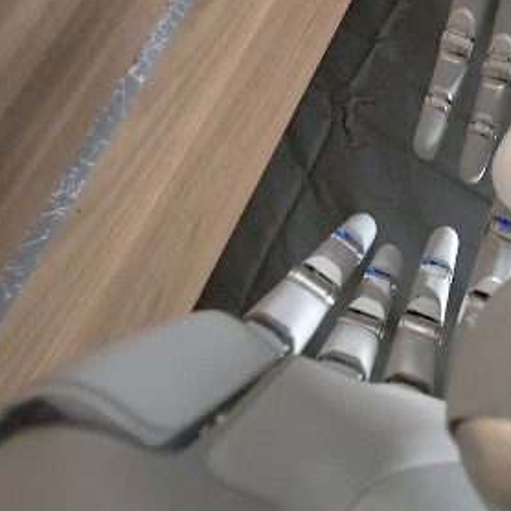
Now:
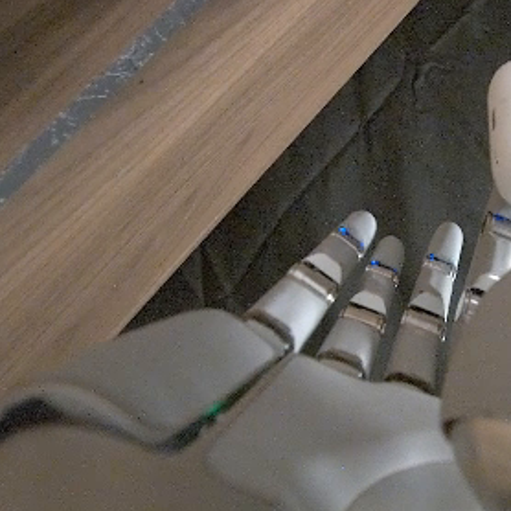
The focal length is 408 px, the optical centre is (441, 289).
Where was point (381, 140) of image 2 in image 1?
[327, 185]
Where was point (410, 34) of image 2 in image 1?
[329, 76]
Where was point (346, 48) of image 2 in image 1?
[270, 110]
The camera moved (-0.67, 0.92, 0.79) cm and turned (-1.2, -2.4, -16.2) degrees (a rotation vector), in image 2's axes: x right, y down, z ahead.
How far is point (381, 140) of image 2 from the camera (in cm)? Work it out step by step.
Match in image 1: (327, 185)
Lens distortion: small, but non-square pixels can throw off triangulation
Estimated depth ≈ 58.7 cm
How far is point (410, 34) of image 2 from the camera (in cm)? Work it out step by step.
Match in image 1: (329, 76)
Lens distortion: small, but non-square pixels can throw off triangulation
Estimated depth ≈ 61.5 cm
